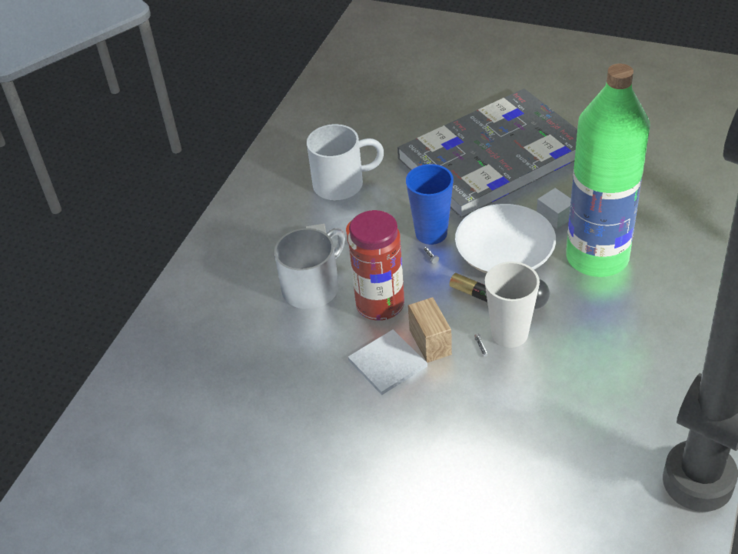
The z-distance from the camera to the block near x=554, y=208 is one hundred fifty centimetres.
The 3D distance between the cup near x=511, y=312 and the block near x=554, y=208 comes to twenty-six centimetres.
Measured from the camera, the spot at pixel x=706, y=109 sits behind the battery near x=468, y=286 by twenty-five centimetres.
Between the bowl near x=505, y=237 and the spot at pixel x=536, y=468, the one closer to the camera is the spot at pixel x=536, y=468.
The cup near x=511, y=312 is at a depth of one hundred thirty-one centimetres.
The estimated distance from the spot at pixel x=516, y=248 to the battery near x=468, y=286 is eleven centimetres.
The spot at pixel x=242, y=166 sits one hundred sixty-six centimetres from the camera.
